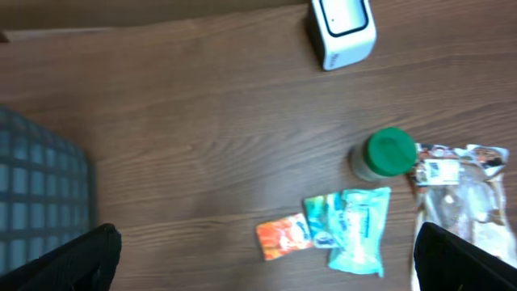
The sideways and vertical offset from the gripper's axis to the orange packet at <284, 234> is 0.037 metres to the right and 0.210 metres down.
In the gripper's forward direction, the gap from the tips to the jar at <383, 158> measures 0.236 metres.
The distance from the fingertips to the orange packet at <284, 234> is 0.302 metres.
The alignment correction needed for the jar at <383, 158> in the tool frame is 0.166 metres to the right and 0.097 metres down.
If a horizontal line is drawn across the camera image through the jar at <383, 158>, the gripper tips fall below it.
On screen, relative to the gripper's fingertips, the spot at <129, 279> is lower.
